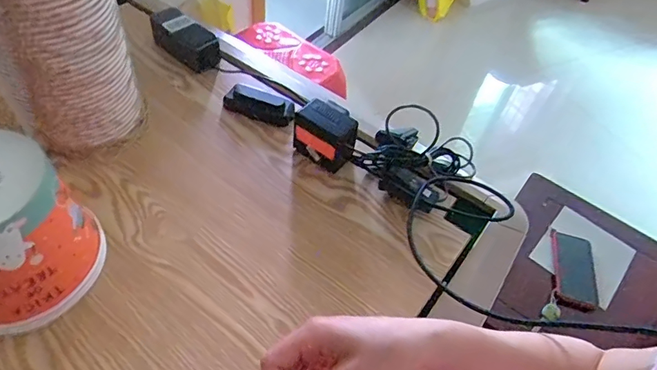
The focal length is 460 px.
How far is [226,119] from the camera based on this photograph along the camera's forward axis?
2.275 ft

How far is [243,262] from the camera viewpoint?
545 mm

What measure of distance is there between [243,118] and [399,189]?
0.259 meters

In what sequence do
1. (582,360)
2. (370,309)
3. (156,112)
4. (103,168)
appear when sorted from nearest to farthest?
1. (582,360)
2. (370,309)
3. (103,168)
4. (156,112)

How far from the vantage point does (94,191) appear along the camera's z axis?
57.6cm

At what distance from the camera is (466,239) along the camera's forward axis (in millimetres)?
599

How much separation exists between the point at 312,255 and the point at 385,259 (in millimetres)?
89

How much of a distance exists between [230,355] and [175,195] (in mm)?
225

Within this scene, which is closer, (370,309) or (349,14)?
(370,309)

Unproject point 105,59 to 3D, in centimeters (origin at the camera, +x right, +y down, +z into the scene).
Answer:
(-28.1, -15.7, 56.0)

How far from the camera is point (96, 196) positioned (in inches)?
22.53

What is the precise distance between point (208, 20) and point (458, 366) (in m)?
1.201

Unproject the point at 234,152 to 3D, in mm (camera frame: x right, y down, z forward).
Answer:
(-135, -46, 654)

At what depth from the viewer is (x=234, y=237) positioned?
565 mm

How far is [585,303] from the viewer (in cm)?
96.9

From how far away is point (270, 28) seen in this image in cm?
116.9

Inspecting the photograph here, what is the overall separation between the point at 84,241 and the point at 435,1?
231.8cm

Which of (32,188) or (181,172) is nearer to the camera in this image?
(32,188)

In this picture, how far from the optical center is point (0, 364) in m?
0.434

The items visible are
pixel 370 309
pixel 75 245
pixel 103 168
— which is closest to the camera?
pixel 75 245

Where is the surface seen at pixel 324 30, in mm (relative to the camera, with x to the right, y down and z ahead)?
(-23, -782, 2331)

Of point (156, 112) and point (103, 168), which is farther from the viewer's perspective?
point (156, 112)

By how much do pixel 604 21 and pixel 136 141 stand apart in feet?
8.370
